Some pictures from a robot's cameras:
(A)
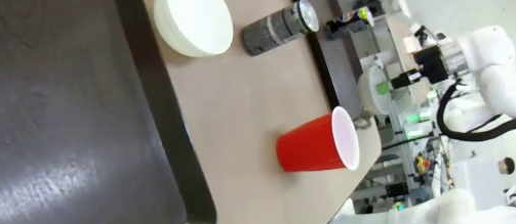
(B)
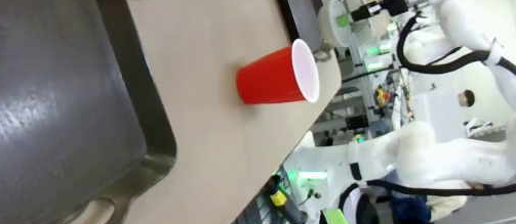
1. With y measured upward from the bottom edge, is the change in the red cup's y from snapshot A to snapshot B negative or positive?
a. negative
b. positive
b
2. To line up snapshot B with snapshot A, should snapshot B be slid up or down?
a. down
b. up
a
